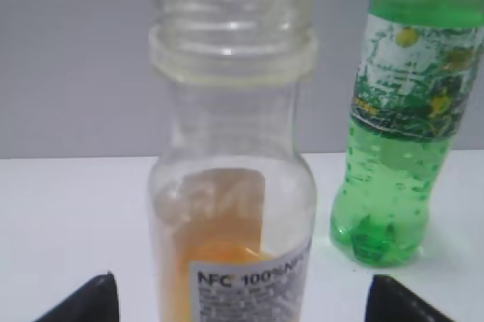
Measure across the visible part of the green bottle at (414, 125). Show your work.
Real span ≈ 5.9 cm
Edges: (352, 105), (453, 138)
Apparent span = sqrt((453 - 352)^2 + (138 - 105)^2) = 106 px
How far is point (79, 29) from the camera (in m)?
0.34
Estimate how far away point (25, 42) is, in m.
0.35
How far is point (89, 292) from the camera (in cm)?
10.4
